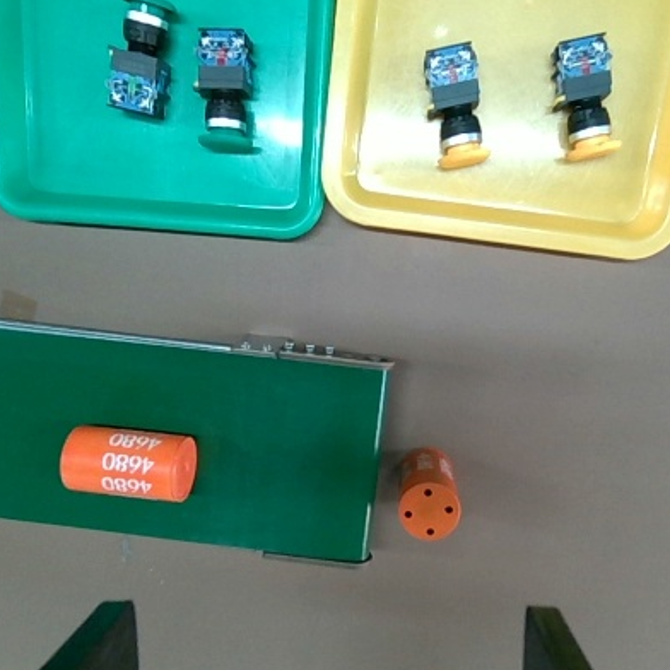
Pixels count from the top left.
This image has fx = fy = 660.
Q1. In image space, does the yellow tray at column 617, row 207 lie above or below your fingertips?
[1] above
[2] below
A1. 1

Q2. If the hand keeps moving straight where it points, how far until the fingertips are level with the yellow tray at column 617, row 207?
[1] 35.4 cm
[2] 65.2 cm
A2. 1

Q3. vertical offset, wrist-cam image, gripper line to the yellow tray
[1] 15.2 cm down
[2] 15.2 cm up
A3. 2

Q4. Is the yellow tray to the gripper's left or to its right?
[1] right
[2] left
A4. 1

